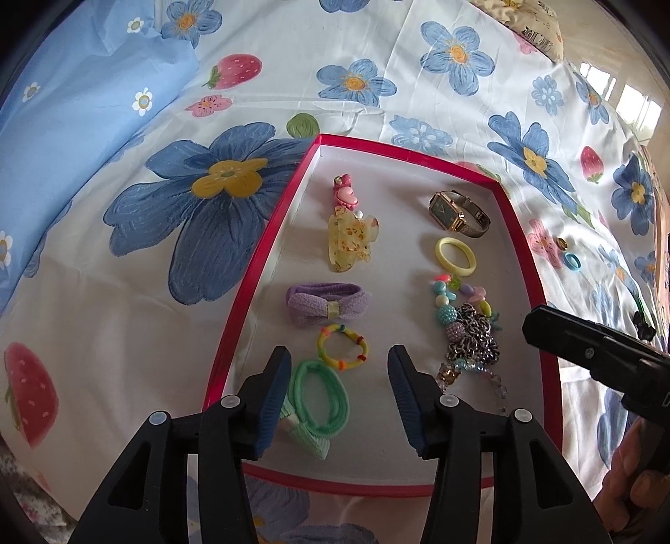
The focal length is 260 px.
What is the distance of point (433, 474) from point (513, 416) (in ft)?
0.272

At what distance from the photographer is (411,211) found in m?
0.225

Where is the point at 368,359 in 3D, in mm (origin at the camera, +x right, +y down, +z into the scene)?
(17, 43, 149)

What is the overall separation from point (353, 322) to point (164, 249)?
0.564ft

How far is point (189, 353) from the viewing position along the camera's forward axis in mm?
148

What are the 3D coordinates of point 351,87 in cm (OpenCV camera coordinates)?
(2.2, -35.7, 36.2)

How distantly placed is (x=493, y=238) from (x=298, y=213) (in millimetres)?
187

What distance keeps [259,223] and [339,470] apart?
0.188 m

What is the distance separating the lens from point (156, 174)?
0.223 metres

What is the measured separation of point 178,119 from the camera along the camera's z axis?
0.290 meters

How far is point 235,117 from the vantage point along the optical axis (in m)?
0.313

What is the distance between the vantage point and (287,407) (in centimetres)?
11.7

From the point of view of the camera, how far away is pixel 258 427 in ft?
0.222

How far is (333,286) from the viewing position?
0.163 m

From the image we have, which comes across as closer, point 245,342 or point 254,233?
point 245,342

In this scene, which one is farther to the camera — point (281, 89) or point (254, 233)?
point (281, 89)

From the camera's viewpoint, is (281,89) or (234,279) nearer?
(234,279)
